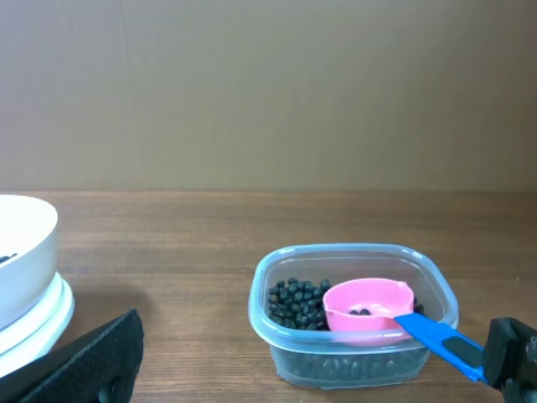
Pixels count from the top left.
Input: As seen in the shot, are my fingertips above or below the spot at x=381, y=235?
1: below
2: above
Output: 1
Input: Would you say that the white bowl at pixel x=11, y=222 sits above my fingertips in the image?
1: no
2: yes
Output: 2
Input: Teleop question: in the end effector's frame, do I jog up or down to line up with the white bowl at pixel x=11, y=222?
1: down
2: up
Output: 1
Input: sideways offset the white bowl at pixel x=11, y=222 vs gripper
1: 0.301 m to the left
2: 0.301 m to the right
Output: 1
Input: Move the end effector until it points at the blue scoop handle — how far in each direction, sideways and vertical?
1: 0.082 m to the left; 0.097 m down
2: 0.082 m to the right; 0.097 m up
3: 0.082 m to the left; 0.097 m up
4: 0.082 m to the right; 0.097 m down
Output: 4
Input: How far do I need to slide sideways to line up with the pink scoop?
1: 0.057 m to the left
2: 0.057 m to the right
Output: 2
